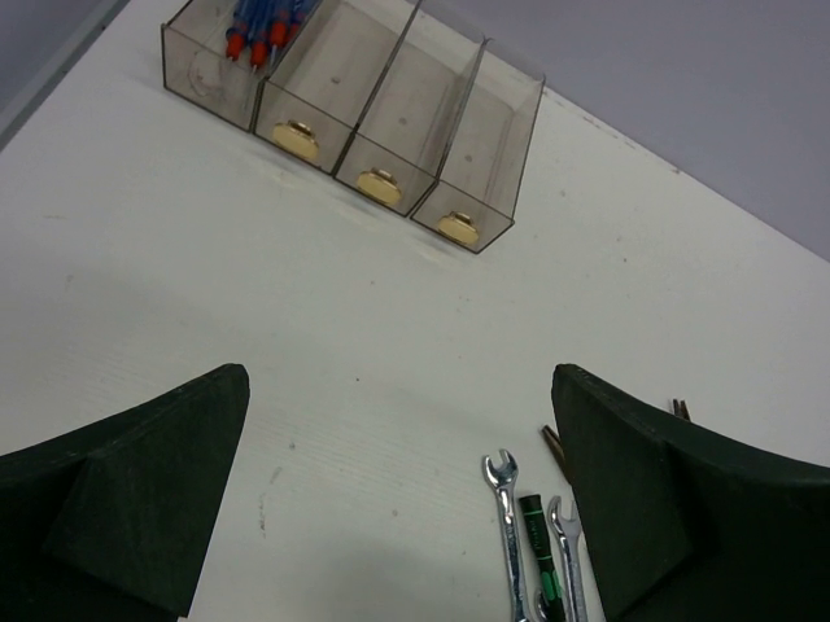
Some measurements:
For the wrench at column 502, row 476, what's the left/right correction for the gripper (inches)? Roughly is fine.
3 in right
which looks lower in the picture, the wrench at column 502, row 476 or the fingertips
the wrench at column 502, row 476
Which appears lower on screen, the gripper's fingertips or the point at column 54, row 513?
the point at column 54, row 513
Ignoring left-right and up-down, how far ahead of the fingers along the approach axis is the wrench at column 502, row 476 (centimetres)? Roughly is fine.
about 8 cm
